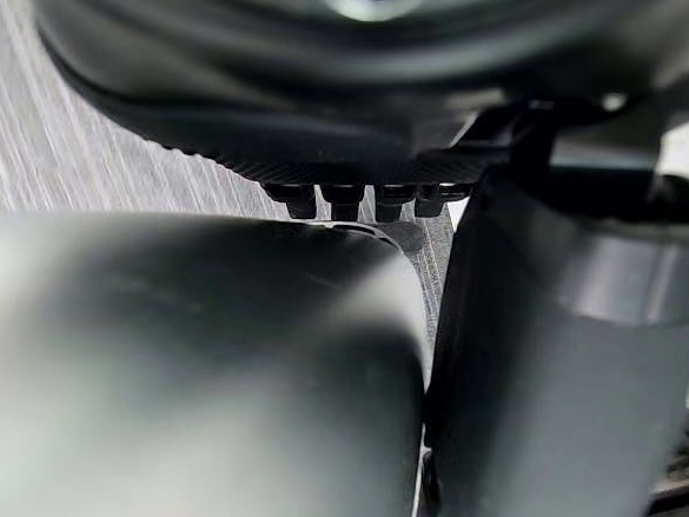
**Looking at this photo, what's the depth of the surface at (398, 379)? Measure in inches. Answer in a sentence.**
Seen from the camera, the surface at (398, 379) lies at a depth of 2.7 in.

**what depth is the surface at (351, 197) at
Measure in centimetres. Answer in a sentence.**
Measured from the camera, the surface at (351, 197) is 11.7 cm away.

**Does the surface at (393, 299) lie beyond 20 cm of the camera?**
nope

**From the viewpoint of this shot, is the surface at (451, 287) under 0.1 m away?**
yep

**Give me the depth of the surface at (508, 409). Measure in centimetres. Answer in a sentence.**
Looking through the camera, the surface at (508, 409) is about 4.7 cm away.

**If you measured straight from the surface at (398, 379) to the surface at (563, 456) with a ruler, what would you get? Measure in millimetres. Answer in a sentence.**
Measured point to point, the surface at (398, 379) and the surface at (563, 456) are 31 mm apart.

